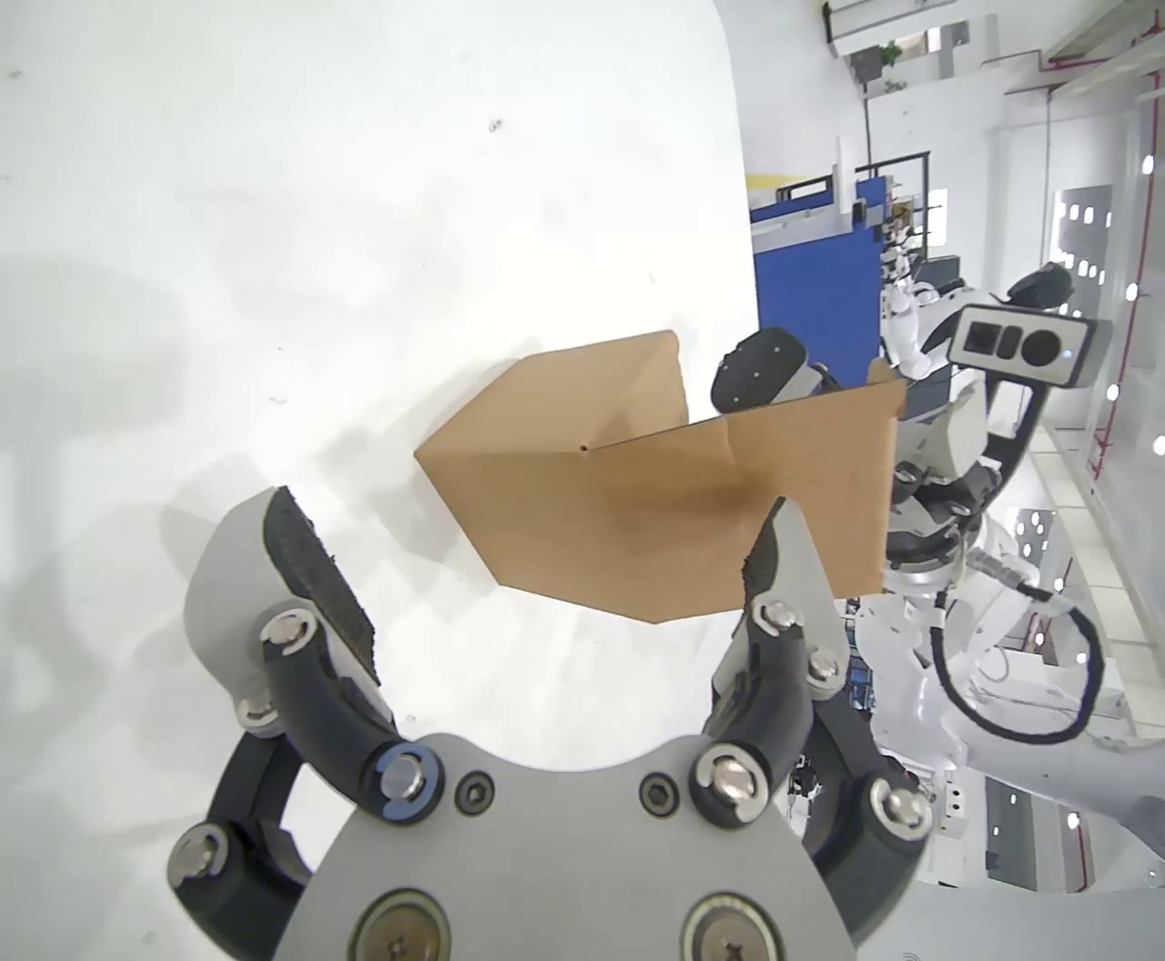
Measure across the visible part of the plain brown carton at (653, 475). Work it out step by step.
True size: about 15.8 cm
Edge pixels: (419, 448), (888, 504)
Apparent size = sqrt((888 - 419)^2 + (504 - 448)^2) = 472 px
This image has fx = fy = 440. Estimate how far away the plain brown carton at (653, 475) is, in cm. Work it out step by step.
Distance = focal length * true size / apparent size = 440 * 15.8 / 472 = 14.7 cm
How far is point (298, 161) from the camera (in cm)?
12.8
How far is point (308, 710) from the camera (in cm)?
6.6
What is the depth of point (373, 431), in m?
0.154
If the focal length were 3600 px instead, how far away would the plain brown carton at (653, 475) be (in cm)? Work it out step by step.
Distance = focal length * true size / apparent size = 3600 * 15.8 / 472 = 120.5 cm
